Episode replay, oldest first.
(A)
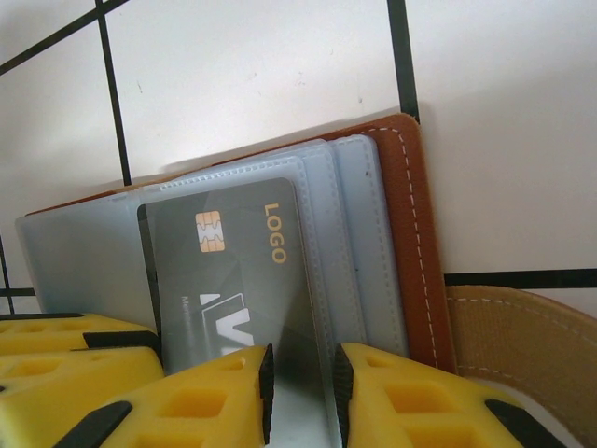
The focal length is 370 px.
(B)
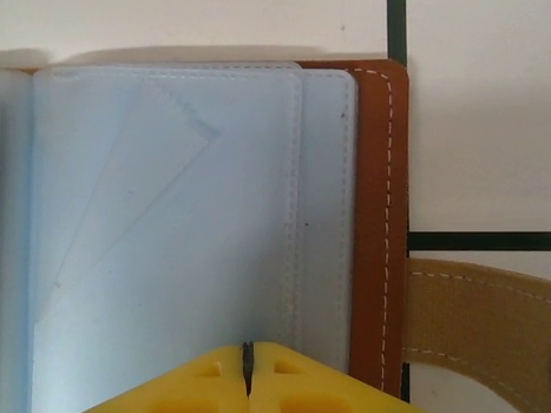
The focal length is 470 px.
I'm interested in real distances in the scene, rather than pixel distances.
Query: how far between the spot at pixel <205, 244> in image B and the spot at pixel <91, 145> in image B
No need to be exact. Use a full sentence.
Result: The spot at pixel <205, 244> in image B and the spot at pixel <91, 145> in image B are 0.03 metres apart.
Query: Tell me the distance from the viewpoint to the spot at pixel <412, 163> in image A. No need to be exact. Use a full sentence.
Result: The spot at pixel <412, 163> in image A is at a depth of 0.08 metres.
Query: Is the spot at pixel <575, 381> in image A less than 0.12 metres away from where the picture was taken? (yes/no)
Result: Yes.
